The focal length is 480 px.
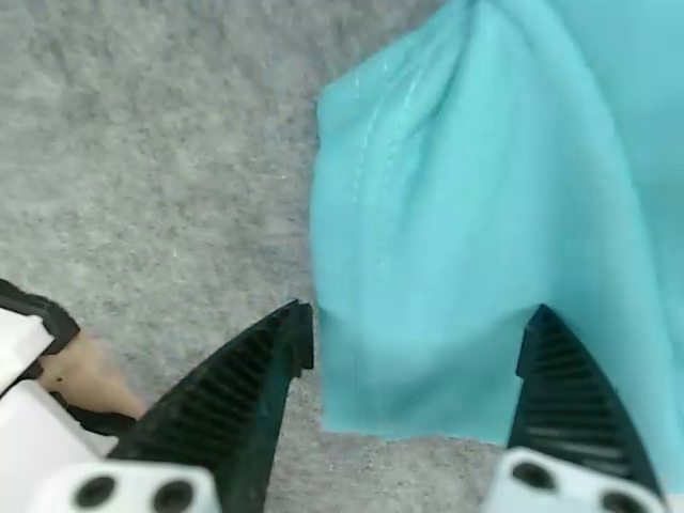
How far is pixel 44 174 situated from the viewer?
0.12m

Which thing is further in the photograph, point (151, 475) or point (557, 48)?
point (557, 48)

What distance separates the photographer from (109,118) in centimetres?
11.5

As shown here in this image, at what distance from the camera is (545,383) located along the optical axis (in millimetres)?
95

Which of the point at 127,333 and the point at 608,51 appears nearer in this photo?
the point at 608,51

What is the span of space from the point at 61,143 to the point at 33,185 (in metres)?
0.02

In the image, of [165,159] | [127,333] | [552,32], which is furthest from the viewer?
[127,333]

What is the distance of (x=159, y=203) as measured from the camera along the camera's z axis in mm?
125

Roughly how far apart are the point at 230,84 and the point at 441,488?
0.15 meters

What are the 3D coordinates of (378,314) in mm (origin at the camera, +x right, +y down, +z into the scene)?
(11, 16, 123)

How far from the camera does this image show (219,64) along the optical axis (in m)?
0.11

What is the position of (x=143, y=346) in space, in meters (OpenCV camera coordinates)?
(-0.059, 0.029, 0.150)

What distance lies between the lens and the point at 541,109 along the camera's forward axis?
4.04 inches

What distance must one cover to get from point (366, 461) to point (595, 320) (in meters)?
0.09

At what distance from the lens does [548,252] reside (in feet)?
0.37

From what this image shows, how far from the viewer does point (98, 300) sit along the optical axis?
14.2 cm

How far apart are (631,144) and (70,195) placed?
13.4 cm
